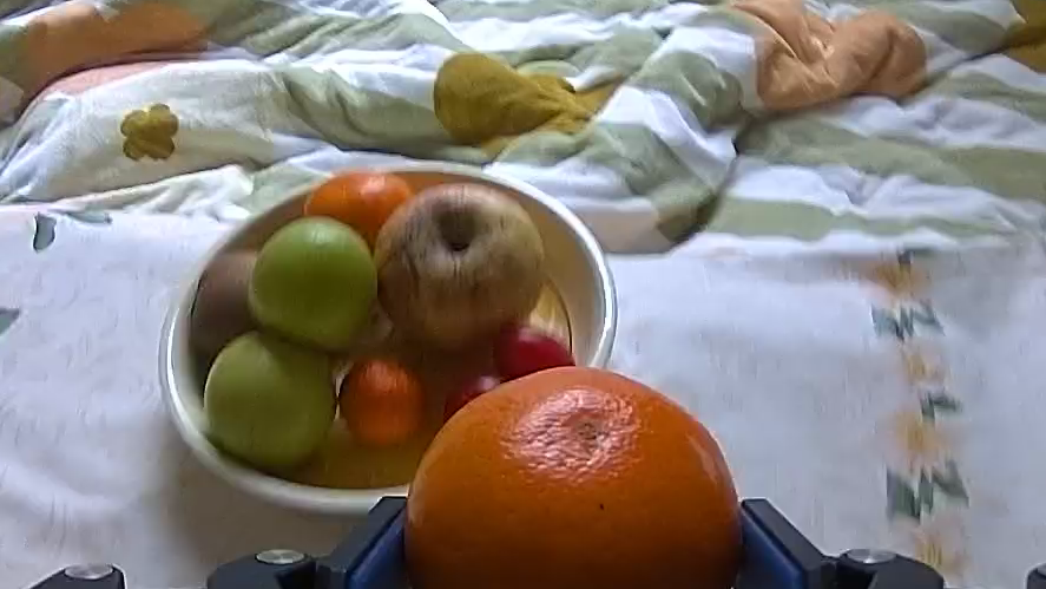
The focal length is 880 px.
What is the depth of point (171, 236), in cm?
45.8
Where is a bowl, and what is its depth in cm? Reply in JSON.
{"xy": [579, 287], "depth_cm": 38.7}
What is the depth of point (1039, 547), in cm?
30.6
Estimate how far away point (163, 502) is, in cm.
33.4
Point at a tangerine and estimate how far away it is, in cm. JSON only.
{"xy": [572, 516], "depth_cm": 11.0}
